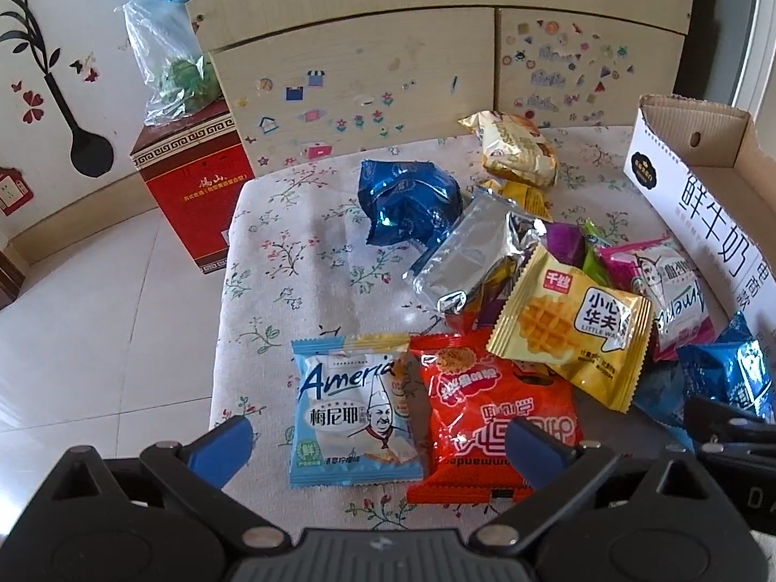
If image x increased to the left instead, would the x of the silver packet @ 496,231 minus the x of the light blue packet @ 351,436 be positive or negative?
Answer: Negative
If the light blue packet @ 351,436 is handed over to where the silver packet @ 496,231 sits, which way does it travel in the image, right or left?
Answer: Right
